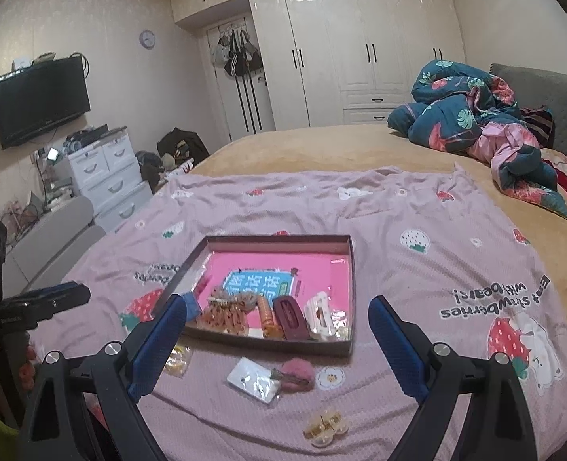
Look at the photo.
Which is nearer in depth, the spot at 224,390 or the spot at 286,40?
the spot at 224,390

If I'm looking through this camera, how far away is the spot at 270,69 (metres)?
2.29 m

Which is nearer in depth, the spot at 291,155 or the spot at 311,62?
the spot at 291,155

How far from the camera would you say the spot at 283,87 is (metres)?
2.39 m

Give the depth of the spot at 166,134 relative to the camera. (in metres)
2.24 m

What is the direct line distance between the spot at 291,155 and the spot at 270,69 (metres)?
1.90 m

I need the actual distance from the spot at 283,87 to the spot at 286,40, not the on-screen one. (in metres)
0.58 m

